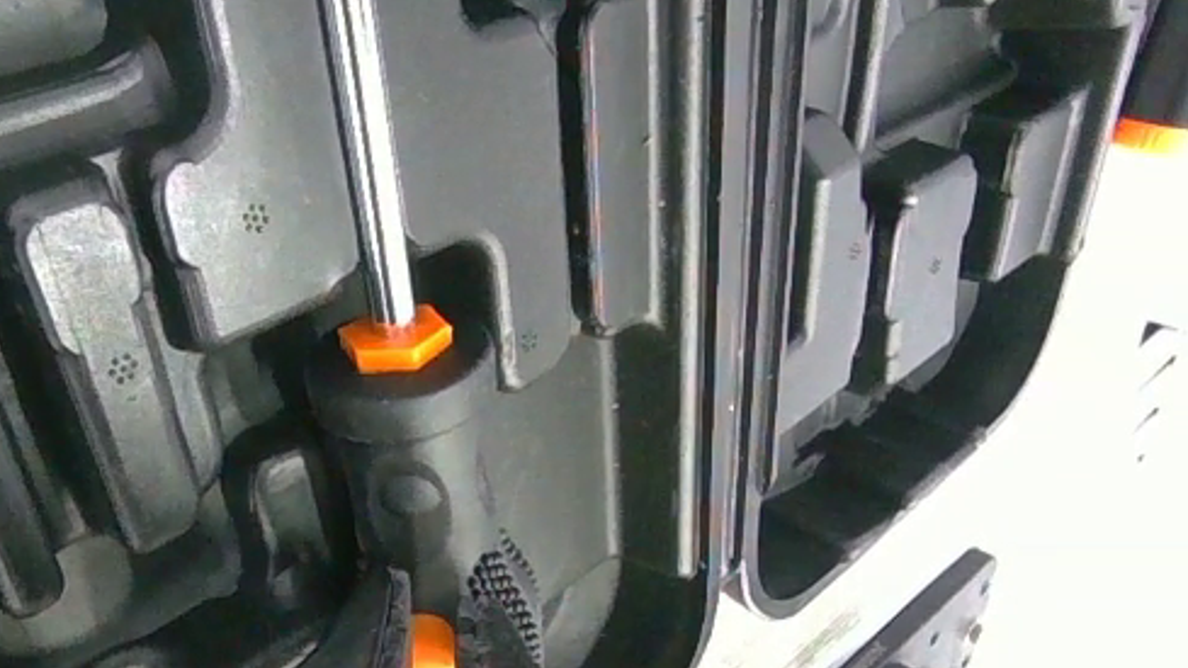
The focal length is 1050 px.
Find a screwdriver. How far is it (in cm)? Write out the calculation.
Position in the image: (406, 380)
Endpoints: (306, 381), (484, 333)
Span in pixels = sqrt((484 - 306)**2 + (381 - 333)**2) = 184 px
Physical span ~ 2.3 cm
Depth = focal length * physical span / span in pixels = 1050 * 2.3 / 184 = 13.1 cm
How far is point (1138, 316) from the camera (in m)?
0.460
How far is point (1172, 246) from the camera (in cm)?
45.8
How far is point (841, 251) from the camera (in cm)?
20.0
